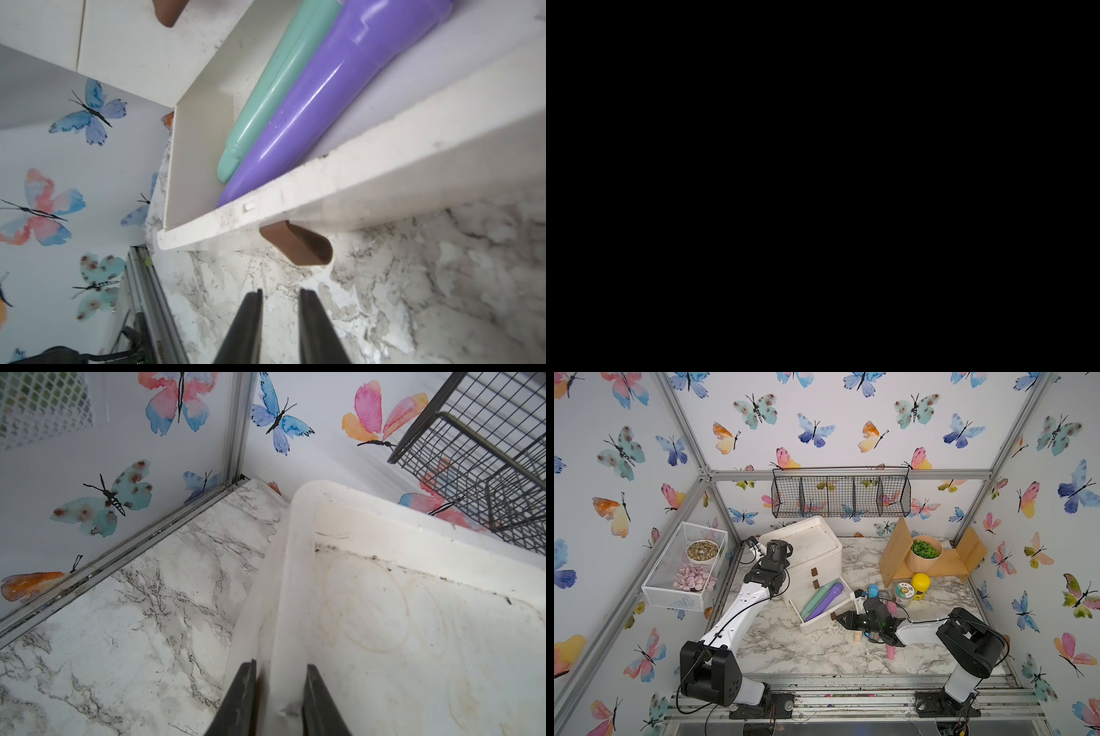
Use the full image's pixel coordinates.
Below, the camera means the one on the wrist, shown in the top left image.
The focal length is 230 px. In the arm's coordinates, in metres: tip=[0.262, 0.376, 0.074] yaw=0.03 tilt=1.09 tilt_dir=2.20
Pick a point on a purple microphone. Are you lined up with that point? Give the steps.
Purple microphone: pixel (335, 93)
Where the gripper would land, going straight down: (360, 294)
Offset right in the picture ≈ 0.021 m (as if seen from straight overhead; perspective puts the point's pixel left of the landing spot)
Offset up in the picture ≈ 0.100 m
Picture right, in the arm's axes = (cos(yaw), sin(yaw)) = (cos(0.03), sin(0.03)) = (1.000, 0.030)
Picture up, in the arm's axes = (-sin(yaw), cos(yaw)) = (-0.030, 1.000)
Move = offset right × picture right + offset up × picture up = 0.021 × (1.000, 0.030) + 0.100 × (-0.030, 1.000) = (0.018, 0.101) m
New position = tip + move = (0.262, 0.376) + (0.018, 0.101) = (0.280, 0.477) m
Length of the move = √(0.018² + 0.101²) = 0.103 m
Lined up (within 0.02 m)? 0.103 ≥ 0.02, so no
